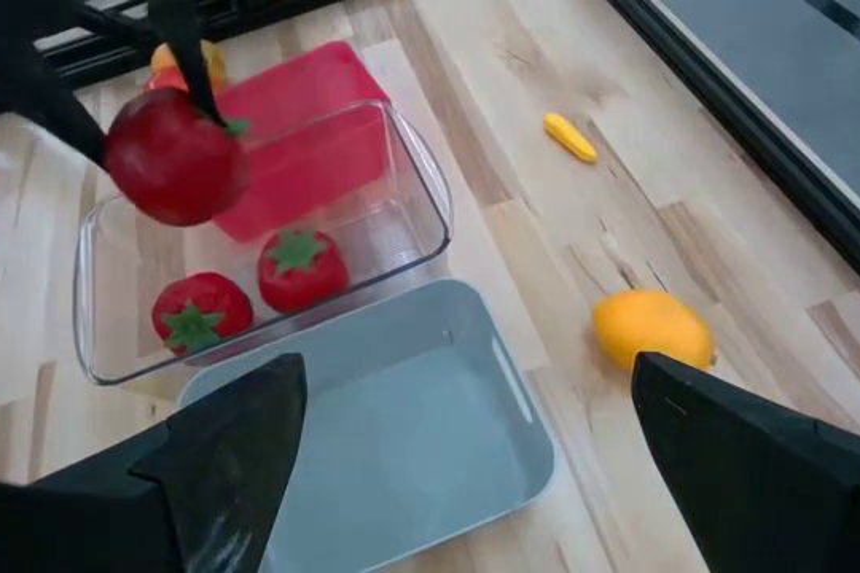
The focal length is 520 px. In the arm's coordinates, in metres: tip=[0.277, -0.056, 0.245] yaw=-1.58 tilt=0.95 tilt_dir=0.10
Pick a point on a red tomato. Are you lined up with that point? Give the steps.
Red tomato: at (300, 268)
Going straight down, the gripper lands at: (499, 545)
Gap right in the picture ≈ -0.121 m
Gap up in the picture ≈ 0.166 m
Picture right, in the arm's axes = (cos(yaw), sin(yaw)) = (cos(-1.58), sin(-1.58)) = (-0.009, -1.000)
Picture up, in the arm's axes = (-sin(yaw), cos(yaw)) = (1.000, -0.009)
Move = gap right × picture right + gap up × picture up = -0.121 × (-0.009, -1.000) + 0.166 × (1.000, -0.009) = (0.167, 0.120) m
New position = tip + move = (0.277, -0.056) + (0.167, 0.120) = (0.444, 0.064) m
Length of the move = √(0.167² + 0.120²) = 0.206 m
Lined up (within 0.02 m)? 0.206 ≥ 0.02, so no
